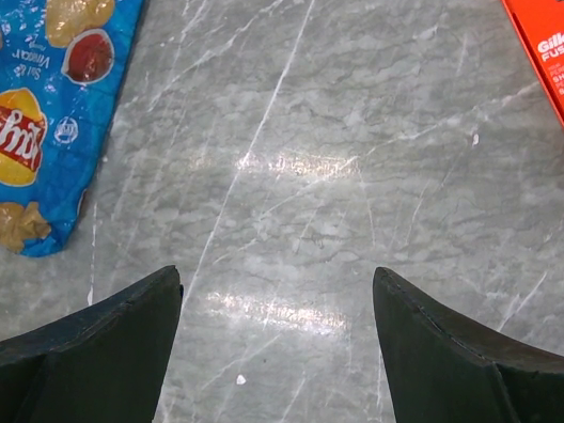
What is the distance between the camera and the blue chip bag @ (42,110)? 403 mm
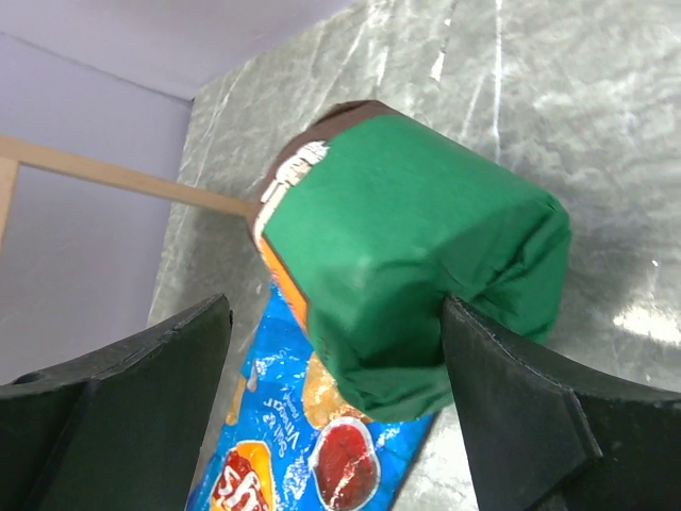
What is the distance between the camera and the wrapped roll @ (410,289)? 140 mm
